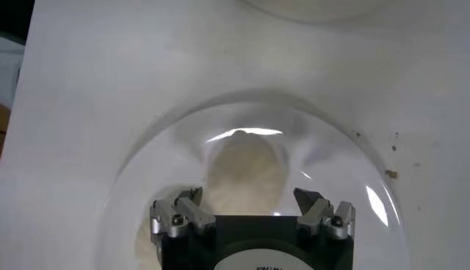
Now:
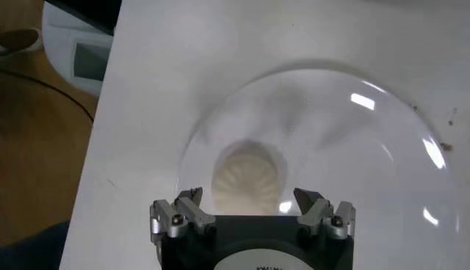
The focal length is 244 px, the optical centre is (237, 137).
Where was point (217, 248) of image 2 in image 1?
on the gripper
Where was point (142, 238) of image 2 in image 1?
out of view
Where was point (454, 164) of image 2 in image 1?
[401, 193]
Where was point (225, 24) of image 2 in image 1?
[149, 54]
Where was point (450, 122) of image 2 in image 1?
[394, 148]
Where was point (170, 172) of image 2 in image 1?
[93, 226]
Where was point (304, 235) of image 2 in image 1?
on the gripper
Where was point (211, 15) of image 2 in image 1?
[134, 45]
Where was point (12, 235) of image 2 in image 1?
out of view
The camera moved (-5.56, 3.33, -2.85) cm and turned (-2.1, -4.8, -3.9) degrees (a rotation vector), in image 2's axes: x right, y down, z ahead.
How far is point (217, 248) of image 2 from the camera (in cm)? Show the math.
Same point in image 1: it moves with the camera, so can't triangulate
Depth by eye ≈ 13.3 cm
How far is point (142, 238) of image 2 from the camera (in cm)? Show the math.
Same point in image 1: out of view, so can't triangulate
Depth by eye ≈ 30.8 cm
